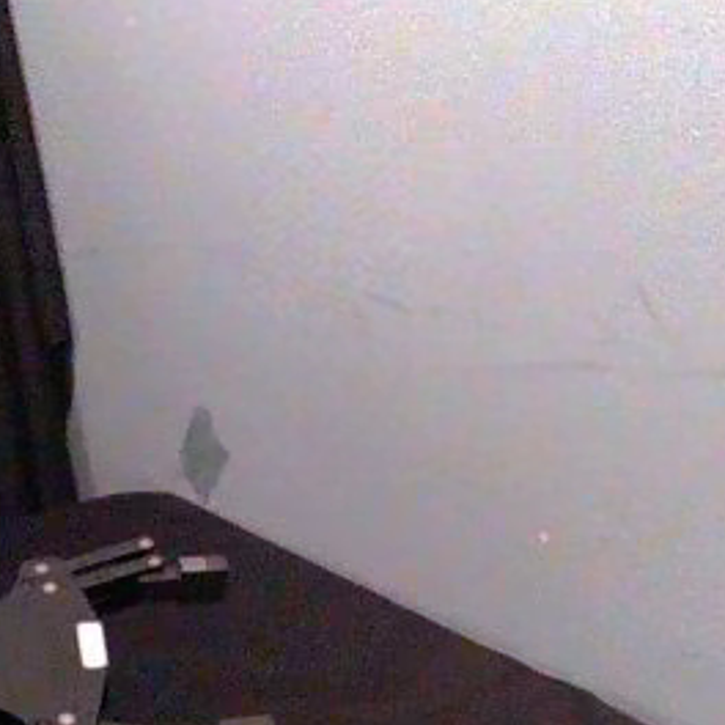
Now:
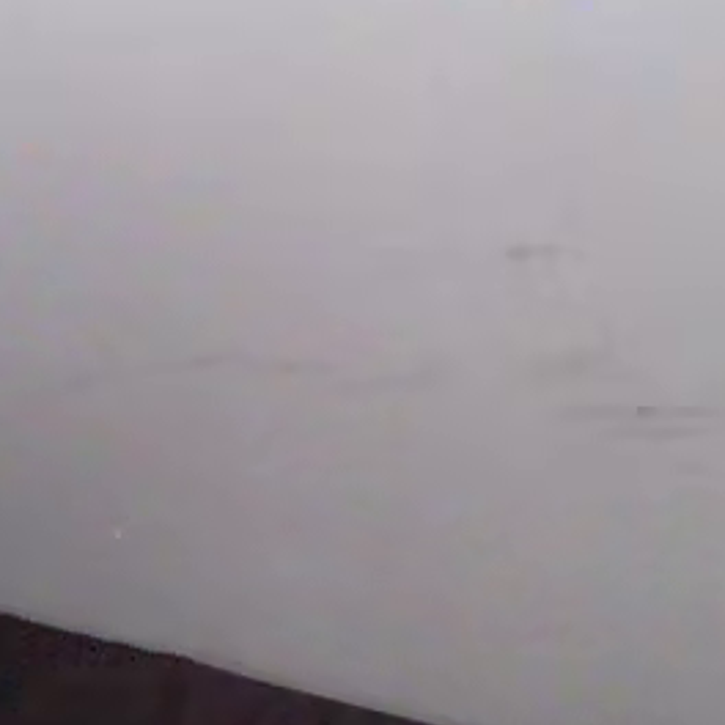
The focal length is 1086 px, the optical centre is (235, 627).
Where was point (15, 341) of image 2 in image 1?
[490, 308]
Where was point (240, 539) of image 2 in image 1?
[710, 582]
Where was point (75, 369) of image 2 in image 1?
[559, 352]
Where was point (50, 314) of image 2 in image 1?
[549, 286]
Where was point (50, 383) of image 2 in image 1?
[520, 361]
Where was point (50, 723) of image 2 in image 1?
out of view
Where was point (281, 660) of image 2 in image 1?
[712, 724]
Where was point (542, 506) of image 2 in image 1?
out of view
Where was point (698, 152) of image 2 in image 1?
out of view
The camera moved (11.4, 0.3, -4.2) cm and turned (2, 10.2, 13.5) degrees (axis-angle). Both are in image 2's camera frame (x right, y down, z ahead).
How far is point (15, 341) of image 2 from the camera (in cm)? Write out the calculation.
Same point in image 1: (490, 308)
Lens distortion: small
With the camera's turn undone = (490, 308) rotated by (-2, -10.2, -13.5) degrees = (218, 327)
Disparity in x = 218 - 15 = 203 px
Pixels from centre = 218 - 235 = -17 px
Depth = (focal length * move right - pixels from centre * move ahead) / disparity = (1086 * 11.4 - (-17) * (-4.2)) / 203 = (12380.4 - 71.4) / 203 = 12309 / 203 = 60.6 cm
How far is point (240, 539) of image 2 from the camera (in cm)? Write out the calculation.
Same point in image 1: (710, 582)
Lens distortion: small
With the camera's turn undone = (710, 582) rotated by (-2, -10.2, -13.5) degrees = (478, 540)
Disparity in x = 478 - 240 = 238 px
Pixels from centre = 478 - 235 = 243 px
Depth = (focal length * move right - pixels from centre * move ahead) / disparity = (1086 * 11.4 - 243 * (-4.2)) / 238 = (12380.4 - (-1020.6)) / 238 = 13401 / 238 = 56.3 cm
